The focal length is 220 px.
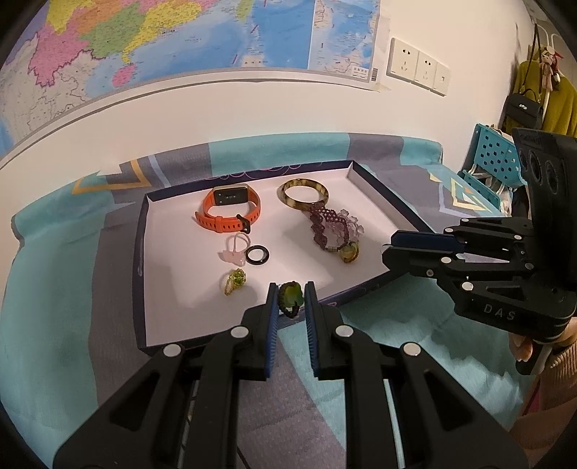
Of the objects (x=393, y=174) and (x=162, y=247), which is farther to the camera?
(x=393, y=174)

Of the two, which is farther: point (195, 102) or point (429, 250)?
point (195, 102)

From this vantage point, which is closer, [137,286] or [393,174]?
[137,286]

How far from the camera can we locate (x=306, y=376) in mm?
137

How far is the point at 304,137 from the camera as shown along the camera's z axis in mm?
357

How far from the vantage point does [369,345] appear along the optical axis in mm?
70

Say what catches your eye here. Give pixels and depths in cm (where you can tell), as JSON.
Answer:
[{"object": "pale flower", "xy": [353, 228], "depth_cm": 23.0}, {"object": "teal perforated basket", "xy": [494, 158]}, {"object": "orange watch", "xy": [228, 211], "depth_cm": 25.6}, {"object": "shallow white-lined box", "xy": [159, 289], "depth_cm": 17.2}, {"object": "pink ring", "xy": [234, 252]}, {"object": "black ring", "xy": [257, 255]}]

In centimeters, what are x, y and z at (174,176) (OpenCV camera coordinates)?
(-17.4, -8.4, 29.5)

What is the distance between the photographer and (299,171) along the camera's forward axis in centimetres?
29.9

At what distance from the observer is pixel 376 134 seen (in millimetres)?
422

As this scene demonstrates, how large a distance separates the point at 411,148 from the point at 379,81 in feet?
0.654

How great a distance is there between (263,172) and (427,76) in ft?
1.555

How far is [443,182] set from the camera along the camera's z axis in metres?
0.394

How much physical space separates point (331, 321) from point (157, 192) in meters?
0.244

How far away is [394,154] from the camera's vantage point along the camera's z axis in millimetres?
459

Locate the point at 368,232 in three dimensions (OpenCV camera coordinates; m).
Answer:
(0.093, -0.001, 0.253)

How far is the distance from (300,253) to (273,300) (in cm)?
11.7

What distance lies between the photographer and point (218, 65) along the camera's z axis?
0.234 metres
